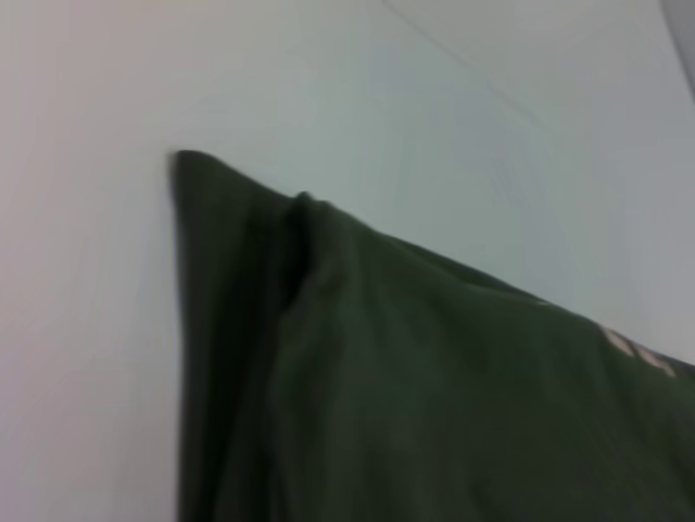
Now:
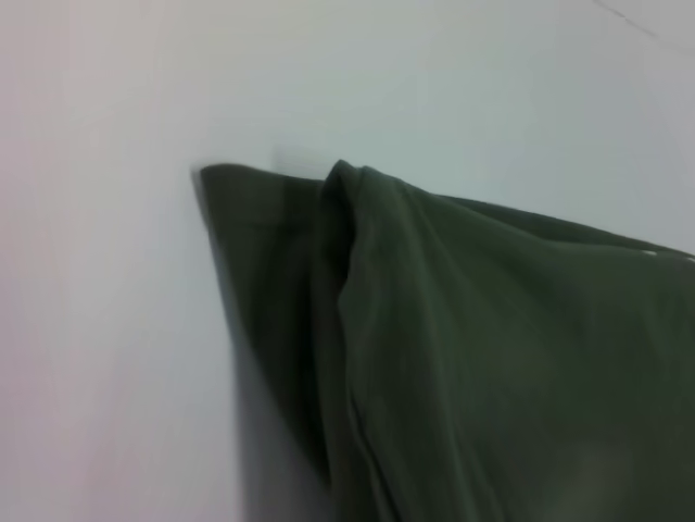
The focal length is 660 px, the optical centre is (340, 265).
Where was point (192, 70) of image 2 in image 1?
[99, 44]
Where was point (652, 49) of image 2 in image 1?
[520, 122]
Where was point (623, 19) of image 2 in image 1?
[499, 91]
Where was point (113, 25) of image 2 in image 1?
out of view
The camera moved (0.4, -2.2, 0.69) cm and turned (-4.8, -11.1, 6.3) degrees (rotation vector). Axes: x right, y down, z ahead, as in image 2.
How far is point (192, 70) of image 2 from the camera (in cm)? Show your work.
Same point in image 1: (99, 44)
Lens distortion: small
With the camera's turn undone = (99, 44) rotated by (4.8, 11.1, -6.3) degrees = (206, 15)
Disparity in y = 15 − 70 = -55 px
Pixels from centre = 15 − 265 = -250 px
Depth = (focal length × move down − pixels from centre × move ahead) ÷ disparity = (660 × (-2.2) − (-250) × 0.69) ÷ (-55) = (-1452 − (-172.5)) ÷ (-55) = -1279.5 ÷ (-55) = 23.3 cm
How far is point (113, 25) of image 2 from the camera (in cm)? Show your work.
Same point in image 1: out of view, so can't triangulate
Estimated depth ≈ 22.3 cm
